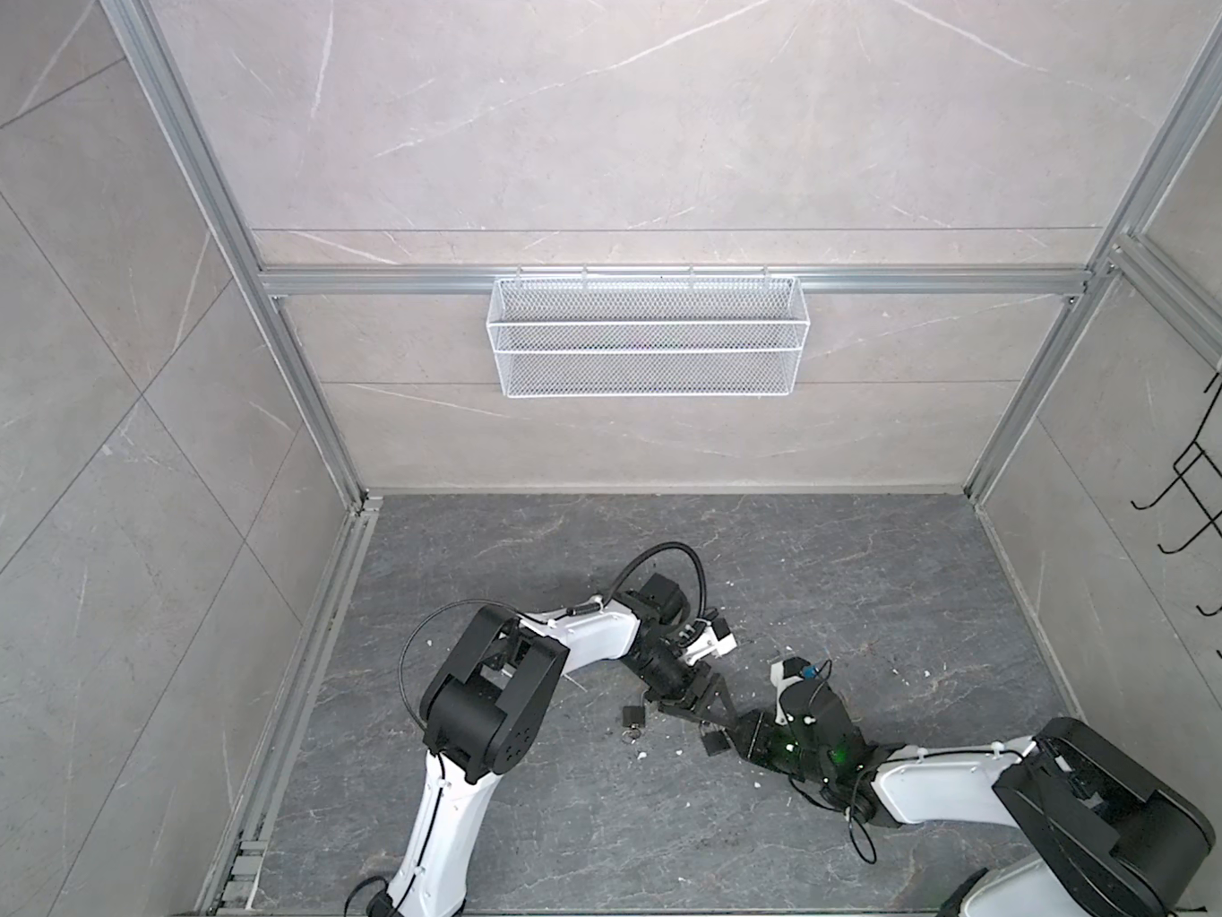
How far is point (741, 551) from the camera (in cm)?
114.8
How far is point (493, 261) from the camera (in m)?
0.932
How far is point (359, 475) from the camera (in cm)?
123.8
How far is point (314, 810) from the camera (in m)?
0.860
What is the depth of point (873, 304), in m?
0.990
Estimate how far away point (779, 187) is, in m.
0.853
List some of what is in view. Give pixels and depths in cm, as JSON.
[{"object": "white wire mesh basket", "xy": [546, 344], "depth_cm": 90.3}]
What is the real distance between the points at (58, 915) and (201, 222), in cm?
80.9
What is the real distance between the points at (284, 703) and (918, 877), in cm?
93.6
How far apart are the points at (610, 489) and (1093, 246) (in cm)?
82.8
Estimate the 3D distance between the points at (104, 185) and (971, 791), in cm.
103.8
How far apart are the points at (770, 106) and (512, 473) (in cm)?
71.7
